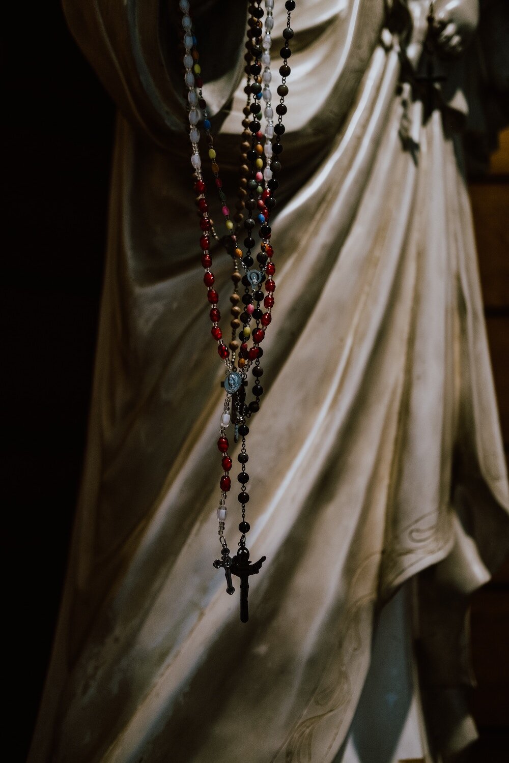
Operator: Please report the distance between the lens and the point at column 200, row 561.
[A] 9.9 inches [B] 18.6 inches [C] 35.0 inches
Robot: C
Operator: How far does the metal cross pendant @ column 244, row 576 lie from the point of view of this shot?
[A] 122.8 inches [B] 63.9 inches [C] 33.2 inches
Robot: C
Operator: please estimate depth for the point at column 308, row 574
[A] 35.7 inches [B] 23.1 inches [C] 55.1 inches [D] 85.2 inches
Robot: A
